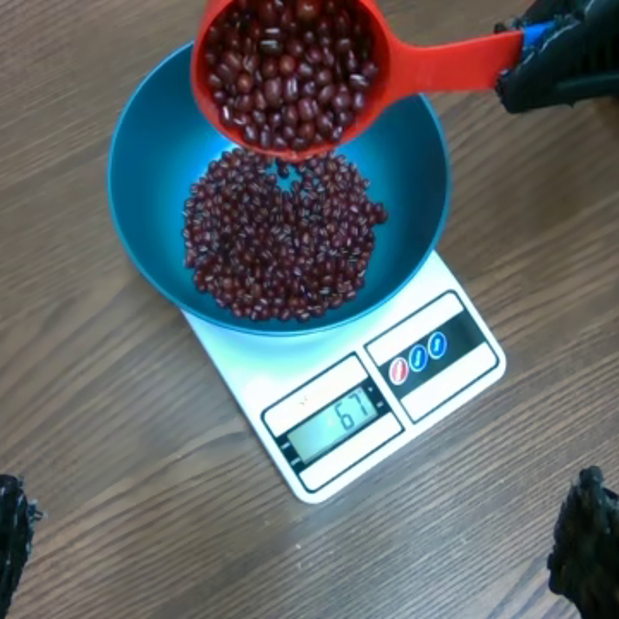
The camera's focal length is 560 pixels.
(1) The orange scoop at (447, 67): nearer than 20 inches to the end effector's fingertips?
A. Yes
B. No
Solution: A
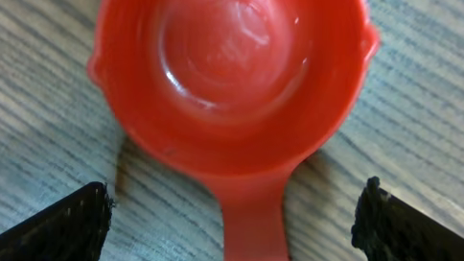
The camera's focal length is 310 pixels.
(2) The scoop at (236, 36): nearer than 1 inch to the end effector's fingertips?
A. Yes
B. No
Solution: B
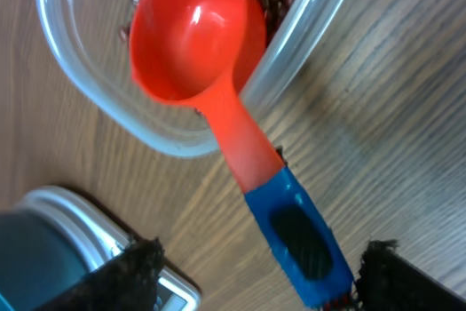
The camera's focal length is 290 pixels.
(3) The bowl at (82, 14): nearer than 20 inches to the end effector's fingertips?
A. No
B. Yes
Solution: B
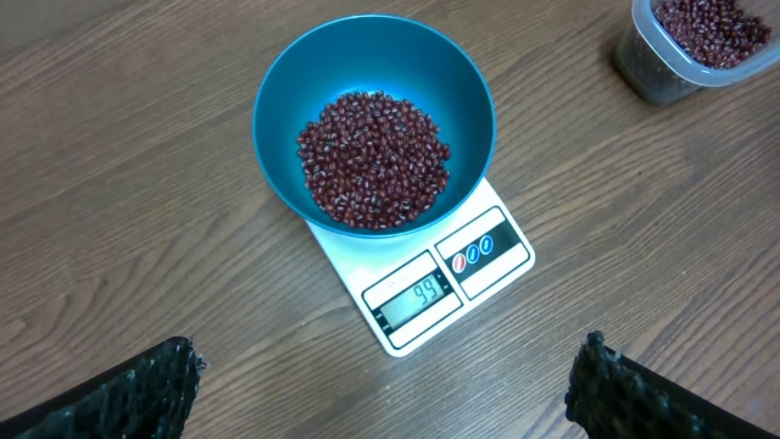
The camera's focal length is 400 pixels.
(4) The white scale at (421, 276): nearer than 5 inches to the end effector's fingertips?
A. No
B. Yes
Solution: A
